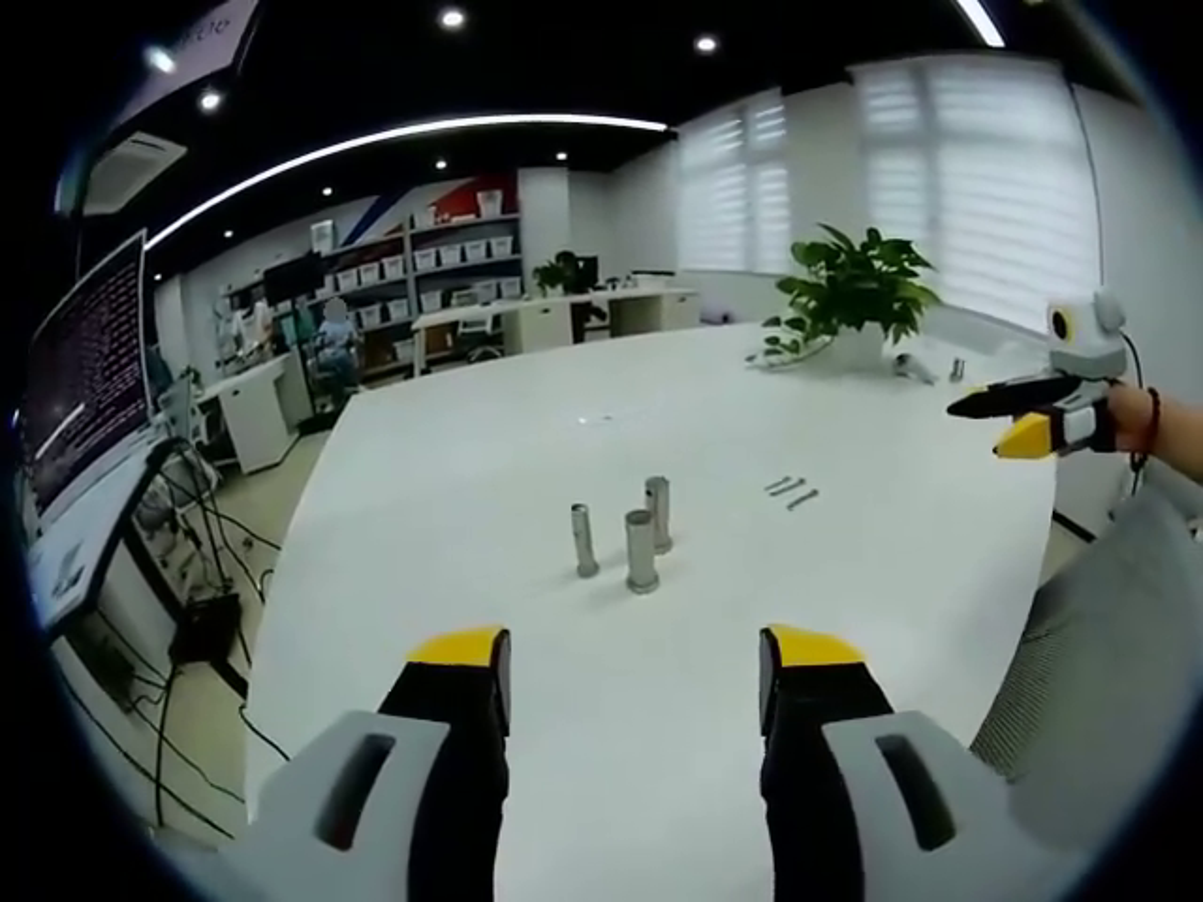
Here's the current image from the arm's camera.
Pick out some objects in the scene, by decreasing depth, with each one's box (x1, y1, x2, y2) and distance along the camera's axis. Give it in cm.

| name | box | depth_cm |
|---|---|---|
| white storage box | [498, 278, 523, 299] | 485.7 |
| white storage box | [438, 244, 462, 267] | 427.1 |
| white storage box | [477, 190, 502, 218] | 423.9 |
| white window blind | [677, 90, 791, 272] | 305.1 |
| white desk | [412, 288, 699, 378] | 291.9 |
| green potted plant | [763, 224, 940, 368] | 74.3 |
| white desk | [248, 327, 1055, 902] | 44.6 |
| metal cylinder | [571, 504, 600, 579] | 31.2 |
| metal cylinder | [645, 475, 673, 554] | 30.9 |
| metal cylinder | [626, 509, 660, 594] | 28.8 |

